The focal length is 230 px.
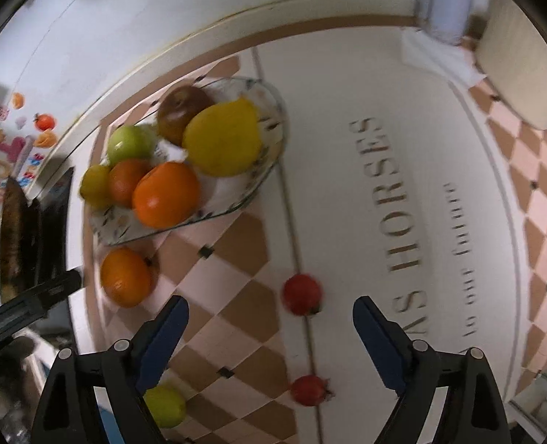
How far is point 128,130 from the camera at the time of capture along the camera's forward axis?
200 millimetres

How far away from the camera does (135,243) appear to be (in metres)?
0.230

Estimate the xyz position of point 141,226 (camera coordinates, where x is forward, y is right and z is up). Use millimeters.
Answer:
(214, -142, -3)

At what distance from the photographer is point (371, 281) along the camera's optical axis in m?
0.161

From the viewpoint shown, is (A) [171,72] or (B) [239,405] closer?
(B) [239,405]

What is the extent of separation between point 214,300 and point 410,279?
0.170 meters

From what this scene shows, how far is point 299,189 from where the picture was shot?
0.190 metres

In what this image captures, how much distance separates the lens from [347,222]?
0.174 metres

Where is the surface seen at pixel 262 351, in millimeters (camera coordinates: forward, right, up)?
(172, -10, -112)

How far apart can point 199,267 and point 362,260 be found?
0.145 meters

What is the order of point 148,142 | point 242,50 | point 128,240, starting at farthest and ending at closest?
1. point 242,50
2. point 148,142
3. point 128,240

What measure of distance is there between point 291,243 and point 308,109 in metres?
0.132

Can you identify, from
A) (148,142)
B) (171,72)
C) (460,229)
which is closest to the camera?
(460,229)

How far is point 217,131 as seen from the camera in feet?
0.478

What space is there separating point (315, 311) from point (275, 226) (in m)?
0.077

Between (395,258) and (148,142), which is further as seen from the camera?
(148,142)

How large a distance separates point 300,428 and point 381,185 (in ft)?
0.775

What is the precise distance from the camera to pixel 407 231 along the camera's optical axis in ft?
0.523

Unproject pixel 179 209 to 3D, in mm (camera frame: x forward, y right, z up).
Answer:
(168, -74, 10)

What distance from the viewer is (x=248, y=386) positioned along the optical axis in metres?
0.168

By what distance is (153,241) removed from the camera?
0.223m

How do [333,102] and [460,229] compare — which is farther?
[333,102]

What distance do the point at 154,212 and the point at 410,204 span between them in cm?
20.7
